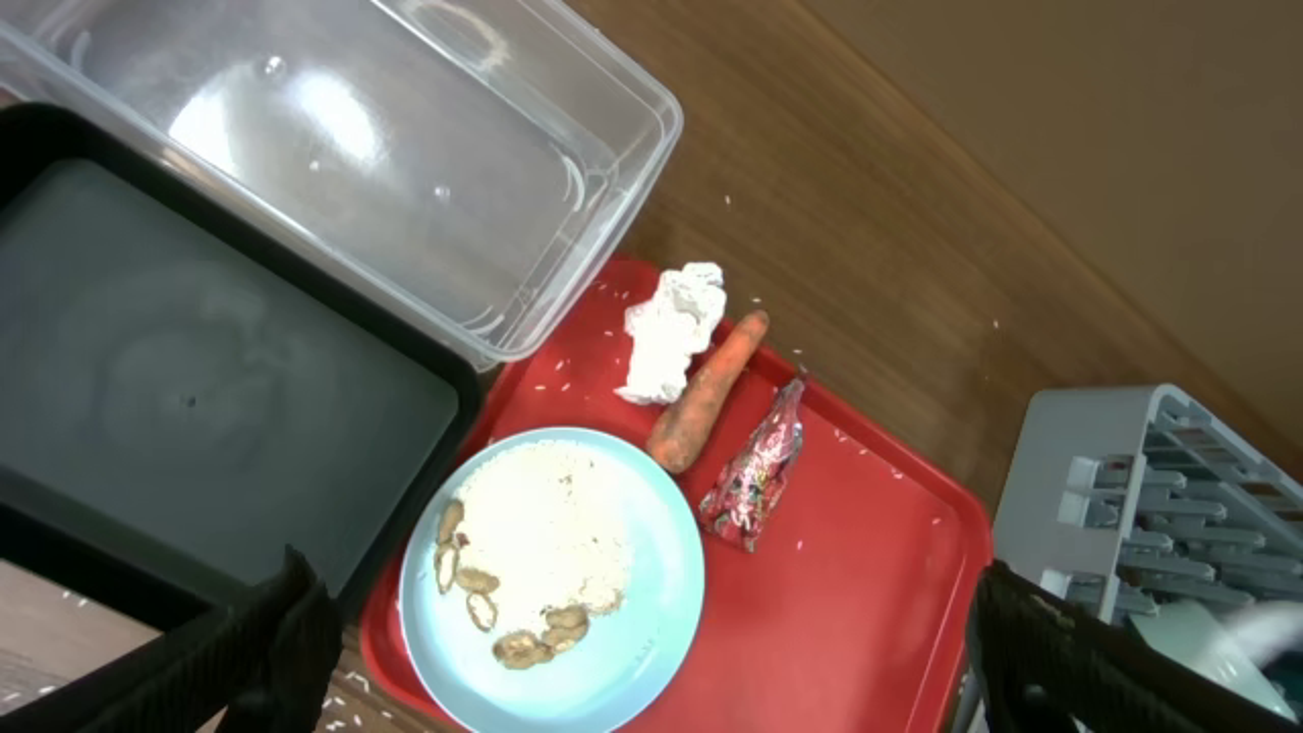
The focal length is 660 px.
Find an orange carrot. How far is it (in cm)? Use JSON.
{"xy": [685, 424], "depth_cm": 42.3}
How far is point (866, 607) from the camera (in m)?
0.492
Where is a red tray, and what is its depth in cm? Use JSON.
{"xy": [825, 652], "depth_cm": 47.3}
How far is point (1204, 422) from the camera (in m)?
0.521
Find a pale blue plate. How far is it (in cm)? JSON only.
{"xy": [581, 693], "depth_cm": 40.2}
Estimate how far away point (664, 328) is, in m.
0.436
